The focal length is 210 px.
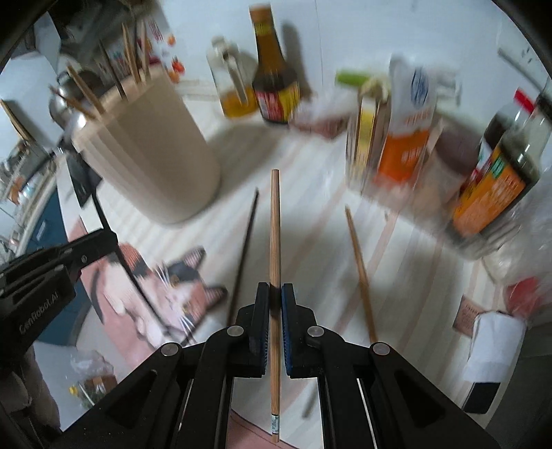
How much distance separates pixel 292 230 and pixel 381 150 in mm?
157

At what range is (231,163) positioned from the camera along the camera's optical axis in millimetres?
356

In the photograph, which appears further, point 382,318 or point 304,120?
point 304,120

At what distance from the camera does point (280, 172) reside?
0.329 metres

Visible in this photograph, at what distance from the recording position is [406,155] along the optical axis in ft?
0.725

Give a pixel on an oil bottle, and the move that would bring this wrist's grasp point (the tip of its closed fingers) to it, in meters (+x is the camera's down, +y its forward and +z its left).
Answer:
[235, 83], offset (-0.319, 0.188, 0.075)

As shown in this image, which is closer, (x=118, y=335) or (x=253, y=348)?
(x=253, y=348)

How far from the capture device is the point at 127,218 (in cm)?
35.1

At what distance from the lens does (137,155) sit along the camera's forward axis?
186 millimetres

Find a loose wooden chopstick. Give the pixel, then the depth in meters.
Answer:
(361, 269), 0.246 meters

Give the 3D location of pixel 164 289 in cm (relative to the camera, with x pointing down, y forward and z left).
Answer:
(8.0, 27.6, 16.3)

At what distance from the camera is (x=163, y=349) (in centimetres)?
6.3

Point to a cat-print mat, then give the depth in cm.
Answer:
[173,287], 27.5 cm

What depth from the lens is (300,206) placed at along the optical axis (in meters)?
0.298

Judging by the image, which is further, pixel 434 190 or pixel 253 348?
pixel 434 190

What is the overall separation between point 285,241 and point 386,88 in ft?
0.750

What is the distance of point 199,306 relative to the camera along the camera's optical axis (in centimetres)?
25.8

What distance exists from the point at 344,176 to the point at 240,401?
346 millimetres

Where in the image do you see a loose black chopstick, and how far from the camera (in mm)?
(244, 250), 283 mm

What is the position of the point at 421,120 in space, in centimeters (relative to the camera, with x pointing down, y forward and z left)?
(-13.7, 18.2, -17.6)

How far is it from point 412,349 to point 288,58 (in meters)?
0.503

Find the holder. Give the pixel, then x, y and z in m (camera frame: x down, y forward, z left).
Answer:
(152, 155), at (-0.089, 0.199, 0.138)
